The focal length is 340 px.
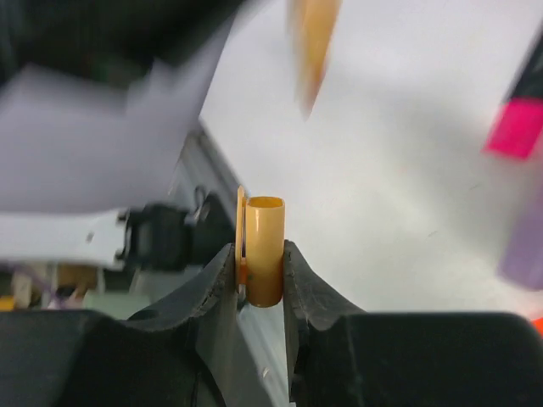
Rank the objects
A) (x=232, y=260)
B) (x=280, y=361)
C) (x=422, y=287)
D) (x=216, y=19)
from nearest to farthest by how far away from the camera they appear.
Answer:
(x=216, y=19) → (x=232, y=260) → (x=422, y=287) → (x=280, y=361)

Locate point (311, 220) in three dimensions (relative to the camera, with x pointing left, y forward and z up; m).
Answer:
(-0.042, 0.361, -0.015)

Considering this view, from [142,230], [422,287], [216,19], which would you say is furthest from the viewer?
[142,230]

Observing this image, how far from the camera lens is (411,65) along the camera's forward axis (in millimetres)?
281

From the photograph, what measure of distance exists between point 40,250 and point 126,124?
0.31 m

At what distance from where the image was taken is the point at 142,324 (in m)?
0.06

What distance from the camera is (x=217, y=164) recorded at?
56.8 cm

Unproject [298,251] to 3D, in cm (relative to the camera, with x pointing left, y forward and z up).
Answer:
(-1.0, 12.7, -1.7)

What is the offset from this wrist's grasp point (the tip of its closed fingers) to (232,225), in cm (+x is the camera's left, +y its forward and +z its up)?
(5.4, 34.9, -1.0)

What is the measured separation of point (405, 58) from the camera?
28.6 cm

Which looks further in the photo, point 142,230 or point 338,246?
point 142,230

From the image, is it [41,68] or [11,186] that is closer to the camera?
[41,68]

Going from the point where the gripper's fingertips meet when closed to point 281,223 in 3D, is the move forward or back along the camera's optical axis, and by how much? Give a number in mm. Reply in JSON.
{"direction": "back", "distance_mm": 27}

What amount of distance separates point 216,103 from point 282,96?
20.7 cm

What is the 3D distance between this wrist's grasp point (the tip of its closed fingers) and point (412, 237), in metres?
0.16

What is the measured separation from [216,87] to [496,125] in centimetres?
49.7

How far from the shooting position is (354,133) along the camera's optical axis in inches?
12.83

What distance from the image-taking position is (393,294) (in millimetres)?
271

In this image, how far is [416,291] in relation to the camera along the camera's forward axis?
256 millimetres

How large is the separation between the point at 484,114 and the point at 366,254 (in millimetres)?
142

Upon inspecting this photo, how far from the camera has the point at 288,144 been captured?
0.41 metres

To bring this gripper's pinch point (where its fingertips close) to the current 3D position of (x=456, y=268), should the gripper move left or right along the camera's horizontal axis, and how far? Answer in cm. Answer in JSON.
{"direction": "right", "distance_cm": 13.4}

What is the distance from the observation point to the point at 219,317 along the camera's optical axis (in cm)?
9.0

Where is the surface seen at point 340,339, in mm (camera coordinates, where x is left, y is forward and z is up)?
(-8, 41, -17)

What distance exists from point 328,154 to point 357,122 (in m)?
0.04

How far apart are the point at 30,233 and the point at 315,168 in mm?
332
